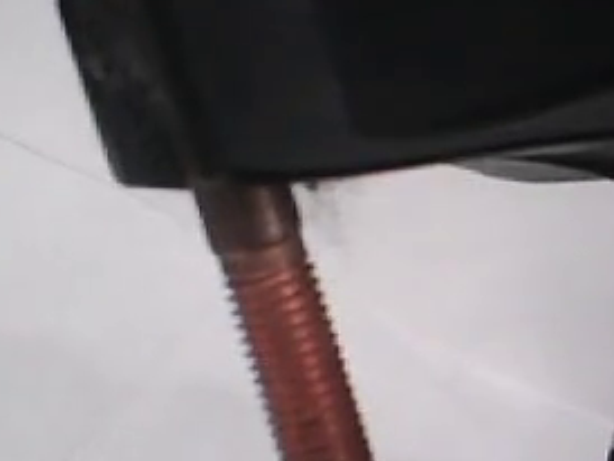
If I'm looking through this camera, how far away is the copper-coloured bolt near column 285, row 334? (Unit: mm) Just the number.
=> 113
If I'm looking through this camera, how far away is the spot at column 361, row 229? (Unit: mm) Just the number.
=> 711
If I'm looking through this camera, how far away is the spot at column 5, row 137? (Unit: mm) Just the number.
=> 785
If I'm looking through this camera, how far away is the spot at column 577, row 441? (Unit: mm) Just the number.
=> 707
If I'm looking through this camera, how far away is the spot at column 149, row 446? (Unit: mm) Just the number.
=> 605
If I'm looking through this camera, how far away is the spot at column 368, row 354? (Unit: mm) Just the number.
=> 716
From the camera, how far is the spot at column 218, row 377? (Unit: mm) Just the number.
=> 664
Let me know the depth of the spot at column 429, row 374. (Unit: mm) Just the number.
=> 718
